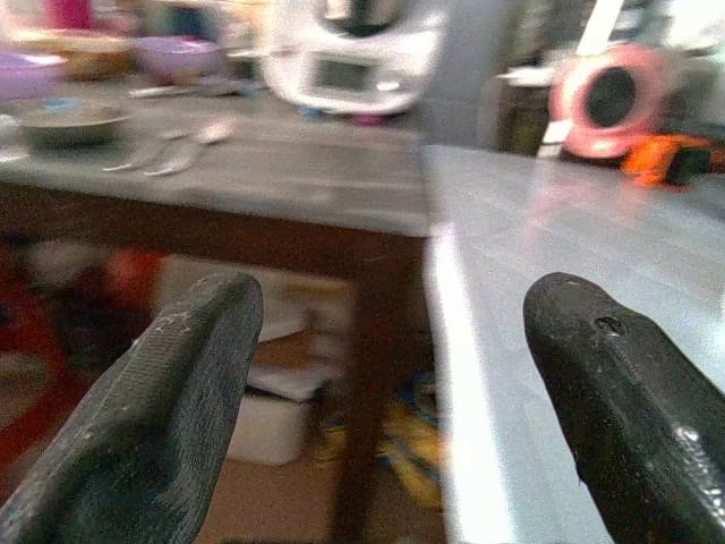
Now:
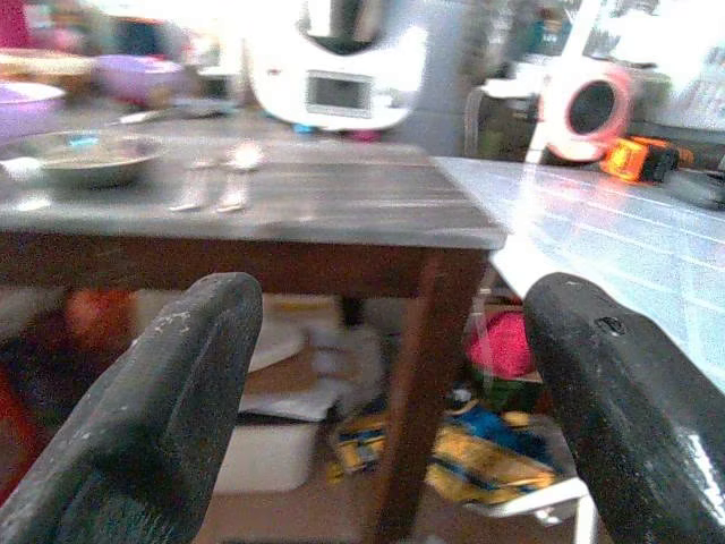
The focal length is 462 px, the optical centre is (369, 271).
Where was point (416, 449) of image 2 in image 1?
[363, 438]
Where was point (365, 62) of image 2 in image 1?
[377, 45]
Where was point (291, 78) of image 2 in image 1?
[301, 60]
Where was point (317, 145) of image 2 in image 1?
[314, 127]
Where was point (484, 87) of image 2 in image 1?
[505, 75]
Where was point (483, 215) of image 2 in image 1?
[424, 202]
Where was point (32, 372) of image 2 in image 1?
[72, 318]
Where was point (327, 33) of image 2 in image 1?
[343, 15]
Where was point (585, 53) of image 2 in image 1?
[615, 38]
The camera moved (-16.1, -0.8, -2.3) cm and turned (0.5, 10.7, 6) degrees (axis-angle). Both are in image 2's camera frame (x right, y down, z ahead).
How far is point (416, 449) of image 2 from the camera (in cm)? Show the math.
In image 1: (363, 438)
Lens distortion: small
Corrected for the turn = (363, 438) rotated by (-0.5, -10.7, -6) degrees = (294, 450)
Disparity in x = 294 - 416 = -122 px
Pixels from centre = 294 - 369 = -75 px
Depth = (focal length * move right - pixels from centre * move ahead) / disparity = (462 * (-16.1) - (-75) * (-2.3)) / (-122) = (-7438.2 - 172.5) / (-122) = -7610.7 / (-122) = 62.4 cm
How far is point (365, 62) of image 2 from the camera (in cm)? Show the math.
In image 1: (377, 45)
Lens distortion: small
Corrected for the turn = (377, 45) rotated by (-0.5, -10.7, -6) degrees = (266, 51)
Disparity in x = 266 - 365 = -99 px
Pixels from centre = 266 - 369 = -103 px
Depth = (focal length * move right - pixels from centre * move ahead) / disparity = (462 * (-16.1) - (-103) * (-2.3)) / (-99) = (-7438.2 - 236.9) / (-99) = -7675.1 / (-99) = 77.5 cm
